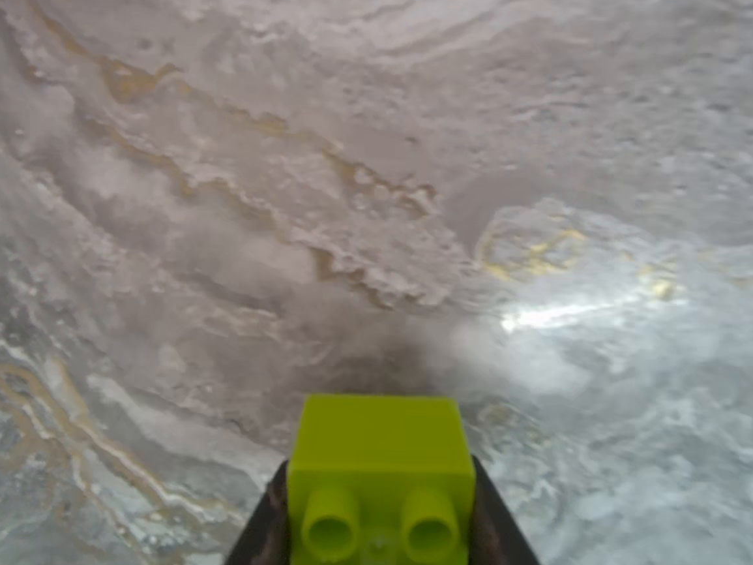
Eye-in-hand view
Up or down, and how much, to bring the fingers in line with the stepped lime green lego block at (382,475) in the wrist camera picture? Answer in a sentence. -> In tool coordinates, the vertical delta from the gripper's pointing axis to the stepped lime green lego block at (382,475) is 0.7 inches up.
